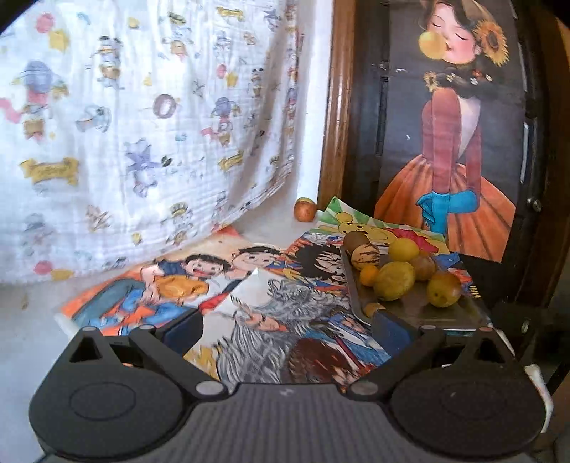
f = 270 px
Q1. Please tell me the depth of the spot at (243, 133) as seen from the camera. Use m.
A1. Its depth is about 0.439 meters.

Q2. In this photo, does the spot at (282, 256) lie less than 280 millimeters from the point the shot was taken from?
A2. no

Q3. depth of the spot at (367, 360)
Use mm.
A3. 236 millimeters.

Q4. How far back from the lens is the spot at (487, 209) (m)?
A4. Roughly 0.793 meters from the viewpoint.

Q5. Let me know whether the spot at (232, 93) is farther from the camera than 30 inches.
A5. no

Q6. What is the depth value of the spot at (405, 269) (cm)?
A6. About 34.4 centimeters.

